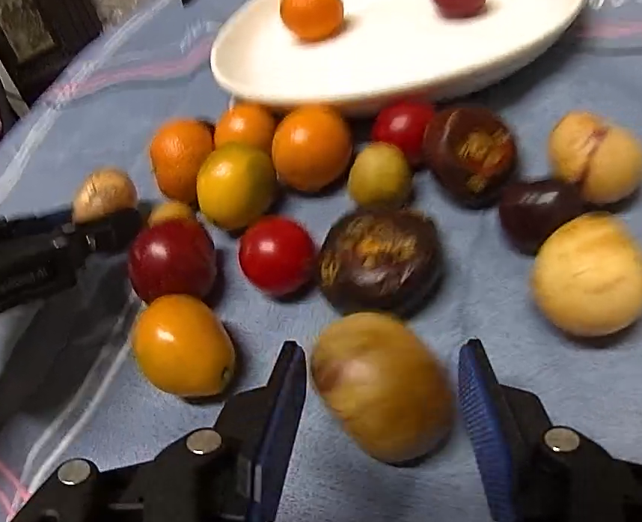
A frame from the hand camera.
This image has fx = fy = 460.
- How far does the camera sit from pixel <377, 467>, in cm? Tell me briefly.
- The range from the camera to pixel <377, 467> is 13.2 cm.
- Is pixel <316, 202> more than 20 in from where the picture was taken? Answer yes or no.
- no
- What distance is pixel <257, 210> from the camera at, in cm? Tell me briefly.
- Pixel <257, 210> appears at a camera distance of 20.6 cm.
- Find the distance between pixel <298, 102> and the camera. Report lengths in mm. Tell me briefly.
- Relative to the camera, pixel <298, 102> sits at a depth of 213 mm.
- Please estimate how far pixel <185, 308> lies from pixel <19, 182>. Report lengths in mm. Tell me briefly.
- Taking depth into account, pixel <185, 308> and pixel <19, 182> are 350 mm apart.
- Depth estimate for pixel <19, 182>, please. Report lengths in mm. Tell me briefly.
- From the viewpoint of this photo, pixel <19, 182> is 385 mm away.
